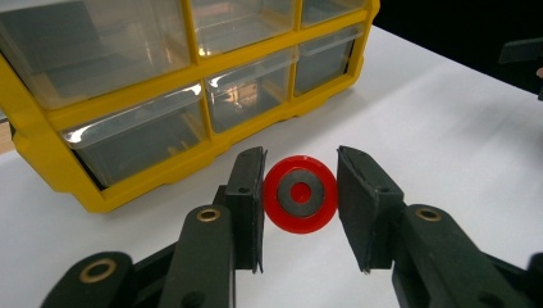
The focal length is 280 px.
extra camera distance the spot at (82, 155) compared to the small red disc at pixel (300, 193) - 140 mm
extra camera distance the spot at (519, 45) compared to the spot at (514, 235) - 49 mm
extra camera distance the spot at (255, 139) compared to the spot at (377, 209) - 287 mm
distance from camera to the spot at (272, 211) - 91 mm
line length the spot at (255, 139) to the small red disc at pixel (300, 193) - 271 mm
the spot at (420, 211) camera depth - 69 mm
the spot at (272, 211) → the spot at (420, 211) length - 43 mm
